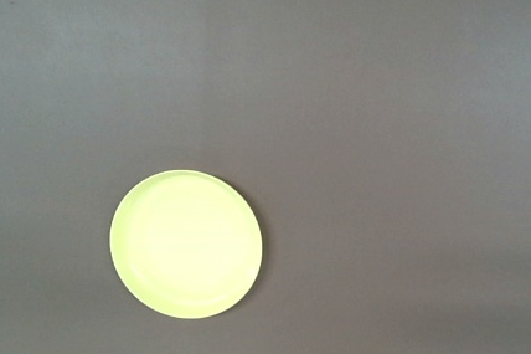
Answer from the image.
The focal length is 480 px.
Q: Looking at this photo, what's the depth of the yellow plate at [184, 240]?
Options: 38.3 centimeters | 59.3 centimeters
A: 59.3 centimeters
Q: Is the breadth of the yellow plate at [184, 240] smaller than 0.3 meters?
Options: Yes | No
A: Yes
